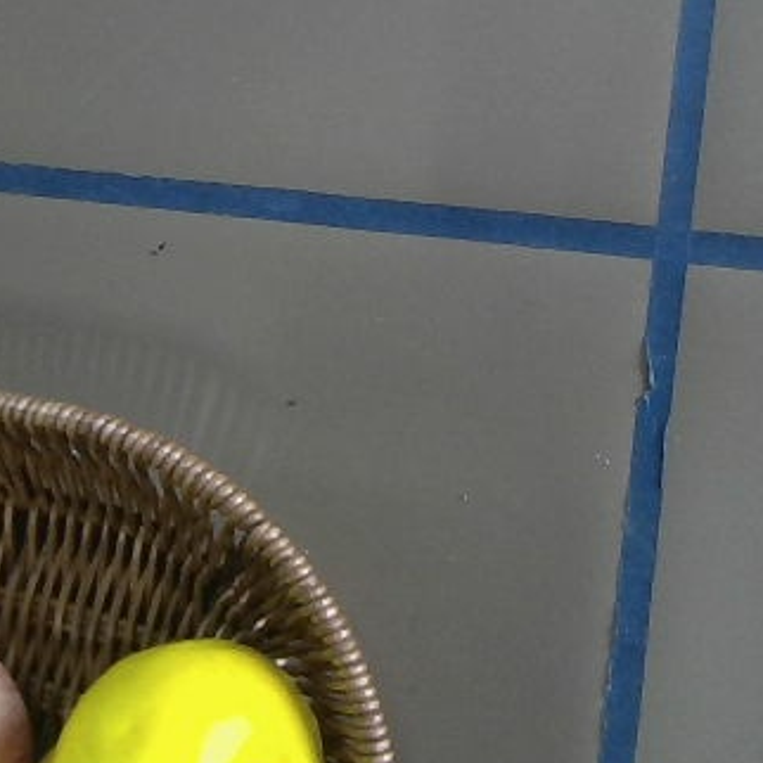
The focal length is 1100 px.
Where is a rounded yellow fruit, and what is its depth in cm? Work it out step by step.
Location: (202, 714)
Endpoints: (69, 715), (311, 715)
Size in the image = 311 − 69 = 242 px
Actual size ≈ 6.0 cm
Distance = focal length × actual size / size in the image = 1100 × 6.0 / 242 = 27.3 cm
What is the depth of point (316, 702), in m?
0.298
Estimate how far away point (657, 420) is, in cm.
32.2
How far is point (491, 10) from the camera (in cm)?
33.8
